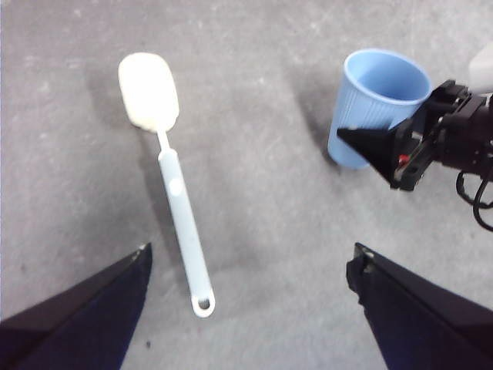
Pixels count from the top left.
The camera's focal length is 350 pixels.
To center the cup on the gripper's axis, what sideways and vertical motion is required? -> 11.7 cm right and 2.7 cm up in the gripper frame.
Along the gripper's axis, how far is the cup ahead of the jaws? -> That'd be 22.6 cm.
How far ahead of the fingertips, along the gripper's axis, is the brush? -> 22.0 cm from the fingertips.
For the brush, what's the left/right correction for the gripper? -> It comes to 8.1 cm left.
